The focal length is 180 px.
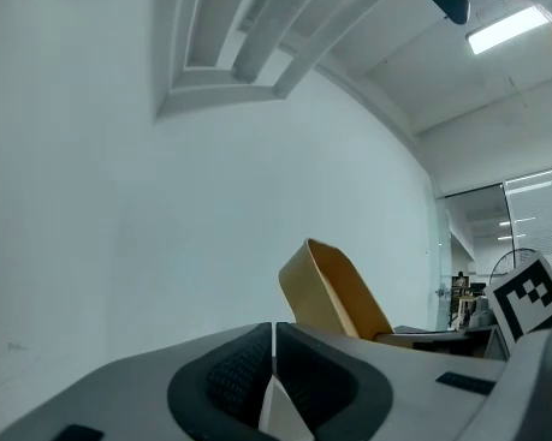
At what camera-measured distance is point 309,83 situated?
1.170m

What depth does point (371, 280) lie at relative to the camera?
1065 mm

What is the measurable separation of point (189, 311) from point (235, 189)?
1.649 ft

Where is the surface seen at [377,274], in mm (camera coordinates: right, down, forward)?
(690, 359, 1109)

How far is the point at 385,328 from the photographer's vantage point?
0.172 m

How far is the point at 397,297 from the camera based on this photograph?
1220 mm

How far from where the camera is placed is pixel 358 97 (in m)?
1.785

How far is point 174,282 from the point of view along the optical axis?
0.552 meters

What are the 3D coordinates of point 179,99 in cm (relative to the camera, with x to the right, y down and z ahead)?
(-42.6, -55.5, 68.7)

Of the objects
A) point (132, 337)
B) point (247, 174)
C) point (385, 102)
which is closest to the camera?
point (132, 337)

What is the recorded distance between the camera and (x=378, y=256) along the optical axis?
1.149 metres

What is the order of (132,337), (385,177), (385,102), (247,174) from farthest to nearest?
(385,102) > (385,177) > (247,174) > (132,337)

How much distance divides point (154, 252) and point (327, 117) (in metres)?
1.294

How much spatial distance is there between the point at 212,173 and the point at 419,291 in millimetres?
2065

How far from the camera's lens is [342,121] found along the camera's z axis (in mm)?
1249

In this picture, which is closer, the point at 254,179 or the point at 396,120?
the point at 254,179

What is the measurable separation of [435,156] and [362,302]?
371.6 centimetres

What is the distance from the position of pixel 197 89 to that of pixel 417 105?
3229 mm

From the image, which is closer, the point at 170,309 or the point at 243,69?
the point at 170,309

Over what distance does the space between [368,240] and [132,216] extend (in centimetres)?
125.5

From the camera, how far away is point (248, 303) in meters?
0.663

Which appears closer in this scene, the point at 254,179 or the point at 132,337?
the point at 132,337

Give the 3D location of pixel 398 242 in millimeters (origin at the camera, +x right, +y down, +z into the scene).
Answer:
(1026, 165, 1346)
